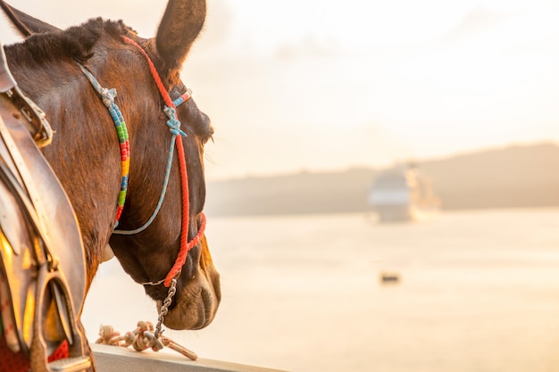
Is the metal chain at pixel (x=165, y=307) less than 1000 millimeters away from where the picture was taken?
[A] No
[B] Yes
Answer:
A
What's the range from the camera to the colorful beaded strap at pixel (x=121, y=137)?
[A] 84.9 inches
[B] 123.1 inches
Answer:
A
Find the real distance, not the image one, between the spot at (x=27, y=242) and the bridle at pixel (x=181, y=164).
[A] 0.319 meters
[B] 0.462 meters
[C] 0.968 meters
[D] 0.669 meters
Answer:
B
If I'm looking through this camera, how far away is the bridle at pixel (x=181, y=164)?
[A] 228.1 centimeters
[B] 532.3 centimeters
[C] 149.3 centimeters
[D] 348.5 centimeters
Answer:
A
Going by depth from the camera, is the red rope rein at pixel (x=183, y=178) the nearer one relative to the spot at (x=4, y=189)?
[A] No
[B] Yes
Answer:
A
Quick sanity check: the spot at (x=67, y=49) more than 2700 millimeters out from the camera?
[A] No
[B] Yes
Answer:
A
